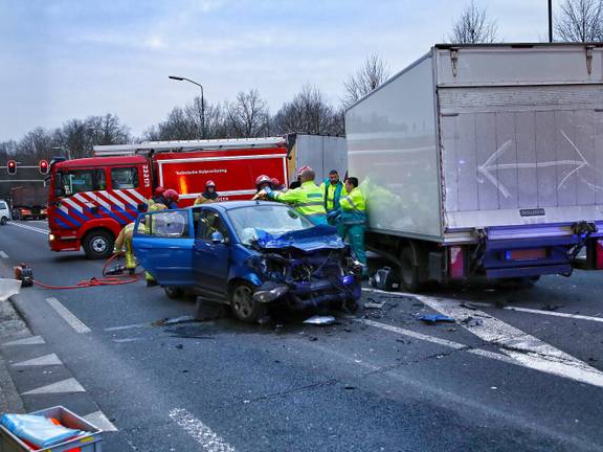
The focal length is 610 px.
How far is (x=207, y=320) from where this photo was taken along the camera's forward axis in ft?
25.9

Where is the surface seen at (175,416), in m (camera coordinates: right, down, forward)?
(-0.95, 1.44, 4.51)

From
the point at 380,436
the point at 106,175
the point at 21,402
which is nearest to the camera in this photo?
the point at 380,436

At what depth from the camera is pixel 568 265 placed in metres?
8.27

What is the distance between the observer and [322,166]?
18311 mm

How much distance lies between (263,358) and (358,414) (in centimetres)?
178

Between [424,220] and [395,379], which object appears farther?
[424,220]

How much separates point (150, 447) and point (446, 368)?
2797mm

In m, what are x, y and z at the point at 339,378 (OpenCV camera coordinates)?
(0.33, 1.34, 5.34)

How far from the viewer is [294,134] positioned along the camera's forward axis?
17405 mm

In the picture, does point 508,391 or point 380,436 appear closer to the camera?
point 380,436

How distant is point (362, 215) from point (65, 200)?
29.1 feet

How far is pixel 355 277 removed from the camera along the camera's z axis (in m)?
7.64

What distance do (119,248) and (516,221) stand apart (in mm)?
8813

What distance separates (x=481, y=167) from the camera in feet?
26.1

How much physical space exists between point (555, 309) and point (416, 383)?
355 centimetres

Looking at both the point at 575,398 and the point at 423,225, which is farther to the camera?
the point at 423,225

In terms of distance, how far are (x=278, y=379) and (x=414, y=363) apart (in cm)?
131

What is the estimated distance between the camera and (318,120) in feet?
169

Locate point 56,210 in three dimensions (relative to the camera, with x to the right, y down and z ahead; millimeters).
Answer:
(-6424, -398, 15536)

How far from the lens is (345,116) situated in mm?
11640

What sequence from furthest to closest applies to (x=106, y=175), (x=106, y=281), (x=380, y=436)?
1. (x=106, y=175)
2. (x=106, y=281)
3. (x=380, y=436)

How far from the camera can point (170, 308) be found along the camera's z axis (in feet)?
29.5
